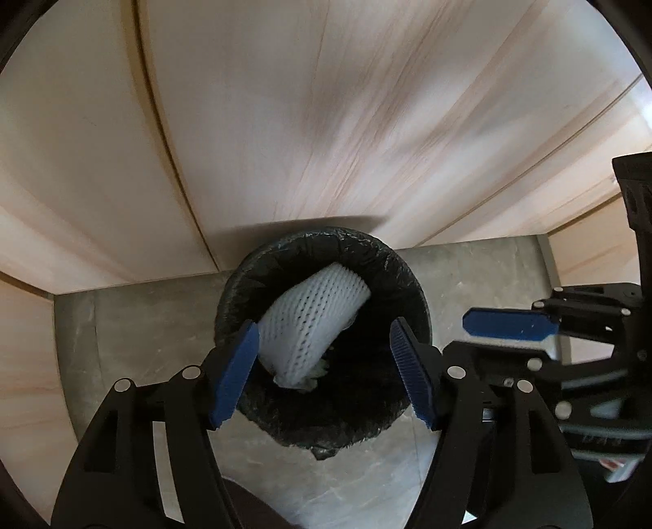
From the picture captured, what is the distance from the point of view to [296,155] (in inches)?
5.78

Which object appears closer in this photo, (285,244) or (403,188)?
(403,188)

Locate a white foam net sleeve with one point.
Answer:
(314, 322)

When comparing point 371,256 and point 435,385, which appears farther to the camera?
point 371,256

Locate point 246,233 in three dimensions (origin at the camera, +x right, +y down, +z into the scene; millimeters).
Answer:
(-75, -32, 243)

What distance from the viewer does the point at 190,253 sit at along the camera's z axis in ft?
0.835

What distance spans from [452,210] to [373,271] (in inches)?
5.46

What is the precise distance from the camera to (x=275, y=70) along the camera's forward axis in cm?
8.4

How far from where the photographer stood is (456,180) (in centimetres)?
21.3

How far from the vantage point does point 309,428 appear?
0.655 ft

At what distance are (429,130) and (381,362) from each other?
0.243m

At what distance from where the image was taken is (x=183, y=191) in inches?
5.92

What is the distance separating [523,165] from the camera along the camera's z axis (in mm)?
187

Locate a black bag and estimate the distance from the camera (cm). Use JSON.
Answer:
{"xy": [391, 261], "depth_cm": 25.8}

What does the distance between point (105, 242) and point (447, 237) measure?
0.499 m

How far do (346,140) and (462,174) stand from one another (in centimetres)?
13.3

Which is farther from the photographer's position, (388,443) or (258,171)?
(388,443)

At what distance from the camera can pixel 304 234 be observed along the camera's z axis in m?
0.238

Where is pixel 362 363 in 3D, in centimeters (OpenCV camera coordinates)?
(5.0, 12.0, 28.6)
